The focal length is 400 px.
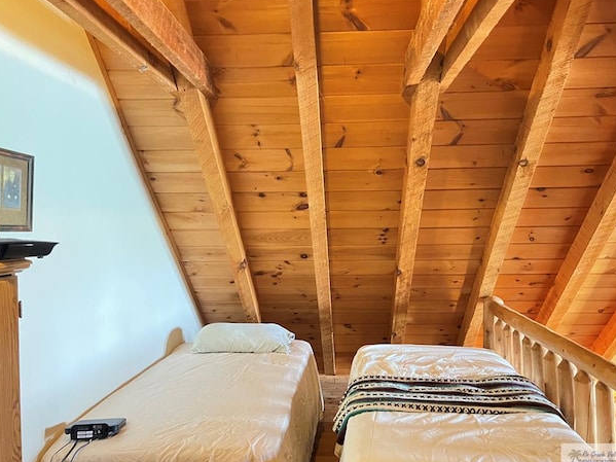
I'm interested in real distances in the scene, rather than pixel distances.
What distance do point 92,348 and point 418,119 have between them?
197cm

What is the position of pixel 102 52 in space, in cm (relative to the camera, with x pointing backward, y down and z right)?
(-203, -91, -105)

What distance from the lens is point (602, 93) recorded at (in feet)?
6.42

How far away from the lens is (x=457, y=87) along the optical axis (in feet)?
6.64

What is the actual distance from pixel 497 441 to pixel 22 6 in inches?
93.9

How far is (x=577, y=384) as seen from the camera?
5.78 feet

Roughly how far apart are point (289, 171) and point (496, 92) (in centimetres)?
119

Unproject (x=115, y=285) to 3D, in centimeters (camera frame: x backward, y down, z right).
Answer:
(-219, 30, -106)

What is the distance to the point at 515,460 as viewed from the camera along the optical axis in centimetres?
123

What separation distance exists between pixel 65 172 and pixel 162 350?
1401mm

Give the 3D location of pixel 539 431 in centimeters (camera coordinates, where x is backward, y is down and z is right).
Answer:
(-138, 70, 81)

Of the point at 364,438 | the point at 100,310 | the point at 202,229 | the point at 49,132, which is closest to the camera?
the point at 364,438

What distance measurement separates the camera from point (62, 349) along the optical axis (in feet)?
5.77

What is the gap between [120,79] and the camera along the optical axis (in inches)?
83.7

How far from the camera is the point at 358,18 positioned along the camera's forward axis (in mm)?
1821

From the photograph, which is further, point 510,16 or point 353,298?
point 353,298

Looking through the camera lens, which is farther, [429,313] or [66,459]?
[429,313]

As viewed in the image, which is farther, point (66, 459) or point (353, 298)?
point (353, 298)

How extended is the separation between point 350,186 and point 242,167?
67cm

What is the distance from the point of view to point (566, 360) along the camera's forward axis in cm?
186

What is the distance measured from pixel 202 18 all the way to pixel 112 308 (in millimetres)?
1560

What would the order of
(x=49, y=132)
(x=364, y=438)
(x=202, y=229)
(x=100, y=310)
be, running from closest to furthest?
(x=364, y=438) → (x=49, y=132) → (x=100, y=310) → (x=202, y=229)

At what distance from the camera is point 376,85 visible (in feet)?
6.66
